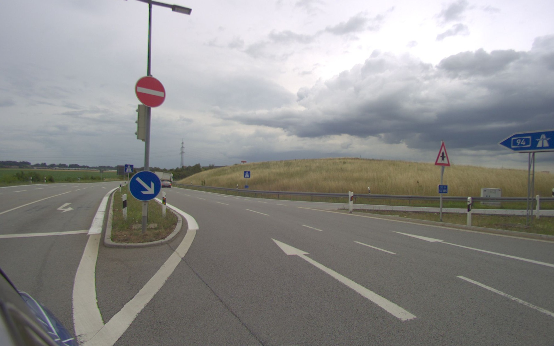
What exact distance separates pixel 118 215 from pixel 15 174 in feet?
161

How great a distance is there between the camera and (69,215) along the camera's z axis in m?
11.6

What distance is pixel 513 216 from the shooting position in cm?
1323

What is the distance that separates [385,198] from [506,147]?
10.8 m

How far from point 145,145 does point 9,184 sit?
1454 inches

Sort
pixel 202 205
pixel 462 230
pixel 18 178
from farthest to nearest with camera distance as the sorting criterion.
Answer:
1. pixel 18 178
2. pixel 202 205
3. pixel 462 230

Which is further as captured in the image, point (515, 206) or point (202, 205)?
point (515, 206)

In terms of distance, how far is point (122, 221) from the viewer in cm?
920

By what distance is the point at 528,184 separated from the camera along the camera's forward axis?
26130 mm

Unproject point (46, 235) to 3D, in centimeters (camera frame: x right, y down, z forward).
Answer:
(-592, 162, 753)

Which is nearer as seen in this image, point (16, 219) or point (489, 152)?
point (16, 219)

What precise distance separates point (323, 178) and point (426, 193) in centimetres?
1427

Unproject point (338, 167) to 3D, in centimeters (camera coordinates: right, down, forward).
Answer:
(1092, -69, 4823)

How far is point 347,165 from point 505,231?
4065 cm

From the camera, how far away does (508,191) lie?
952 inches

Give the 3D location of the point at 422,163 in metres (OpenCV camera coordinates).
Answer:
(24.12, -1.27, 46.29)

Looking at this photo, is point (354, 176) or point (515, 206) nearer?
point (515, 206)

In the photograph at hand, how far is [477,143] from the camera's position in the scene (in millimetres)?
12047

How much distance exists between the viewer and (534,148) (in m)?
10.8

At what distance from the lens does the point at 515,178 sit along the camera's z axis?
3038cm

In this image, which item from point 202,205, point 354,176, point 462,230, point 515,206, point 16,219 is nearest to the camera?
point 462,230

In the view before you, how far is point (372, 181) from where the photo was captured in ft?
109

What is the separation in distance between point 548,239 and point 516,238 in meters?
0.66
